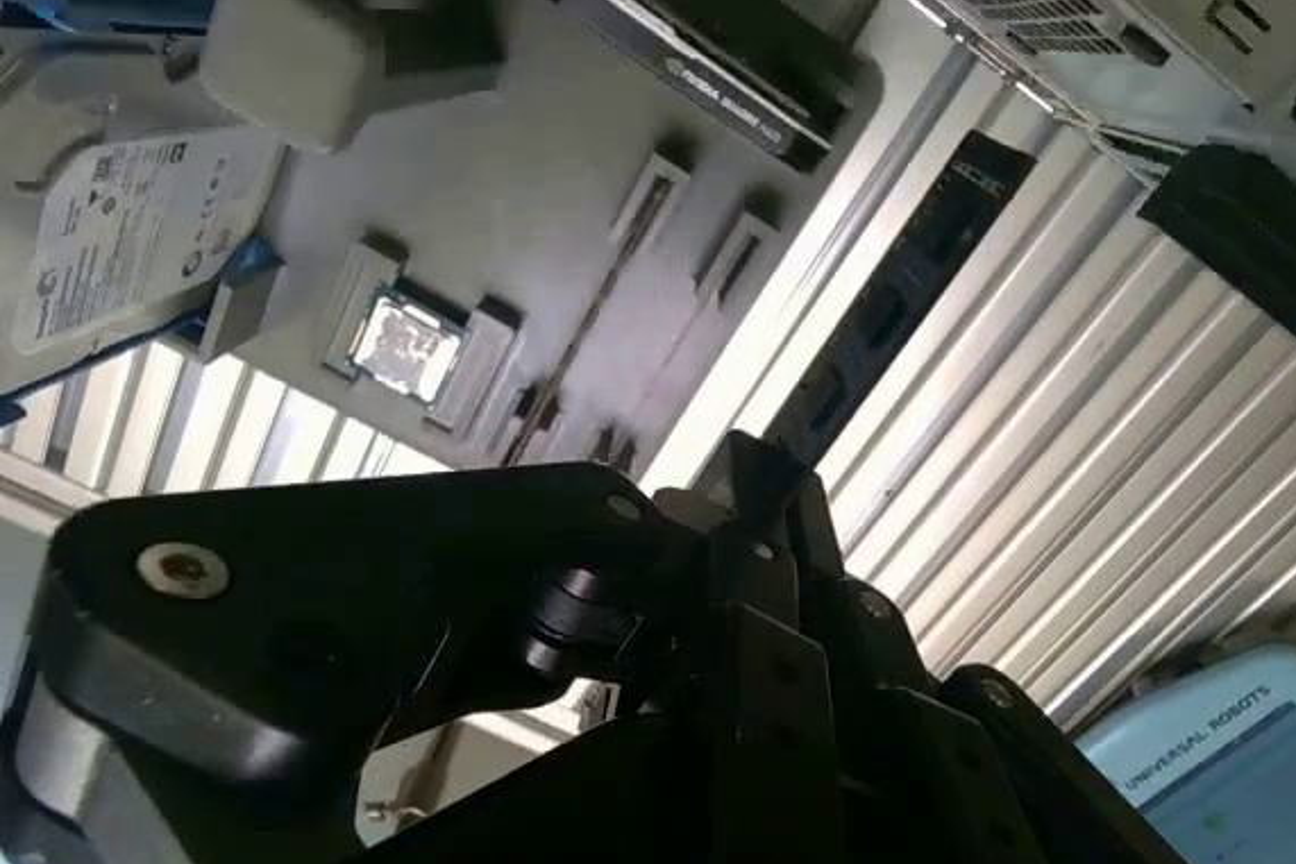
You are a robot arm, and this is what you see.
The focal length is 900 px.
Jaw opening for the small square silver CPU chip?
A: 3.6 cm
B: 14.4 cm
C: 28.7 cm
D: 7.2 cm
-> A
